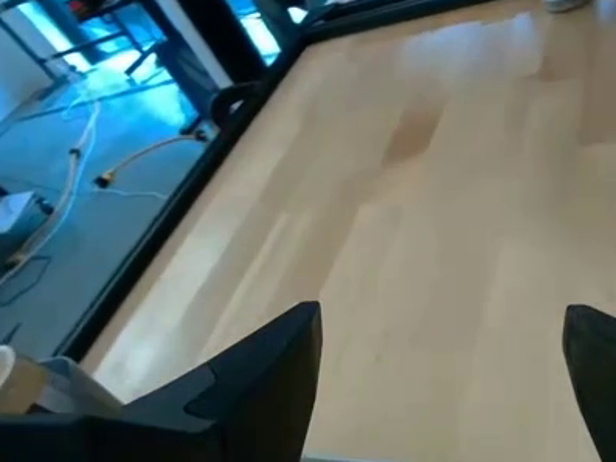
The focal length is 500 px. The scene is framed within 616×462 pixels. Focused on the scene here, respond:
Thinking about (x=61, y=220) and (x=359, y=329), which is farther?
(x=61, y=220)

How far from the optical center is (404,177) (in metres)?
0.468

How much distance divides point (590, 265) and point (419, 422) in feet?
0.498

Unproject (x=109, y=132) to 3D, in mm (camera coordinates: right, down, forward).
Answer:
(-1417, -713, 3904)

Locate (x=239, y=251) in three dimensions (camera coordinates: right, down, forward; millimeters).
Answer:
(-66, 21, 517)

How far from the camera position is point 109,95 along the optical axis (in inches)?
176.02

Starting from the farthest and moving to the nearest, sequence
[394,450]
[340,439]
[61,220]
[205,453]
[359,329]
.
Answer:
[61,220], [359,329], [340,439], [394,450], [205,453]

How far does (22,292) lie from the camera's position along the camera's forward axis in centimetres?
284.0

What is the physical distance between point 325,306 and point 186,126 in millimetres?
3135

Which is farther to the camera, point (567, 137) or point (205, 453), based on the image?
point (567, 137)

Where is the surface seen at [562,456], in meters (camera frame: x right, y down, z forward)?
(0.134, 0.120, 0.245)

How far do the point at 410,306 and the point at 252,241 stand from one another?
20.7 cm

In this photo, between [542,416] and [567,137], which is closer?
[542,416]

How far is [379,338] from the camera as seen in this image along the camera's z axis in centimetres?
35.9

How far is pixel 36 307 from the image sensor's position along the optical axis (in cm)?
265.2

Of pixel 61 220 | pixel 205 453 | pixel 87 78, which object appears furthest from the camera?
pixel 87 78

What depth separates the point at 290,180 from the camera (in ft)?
1.833

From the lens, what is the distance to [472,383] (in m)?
0.299

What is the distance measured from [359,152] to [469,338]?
268 mm

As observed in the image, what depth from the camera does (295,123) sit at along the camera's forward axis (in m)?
0.646

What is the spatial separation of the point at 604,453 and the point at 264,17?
2.902 meters

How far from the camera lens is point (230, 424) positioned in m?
0.064

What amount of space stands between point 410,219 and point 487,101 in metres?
0.161
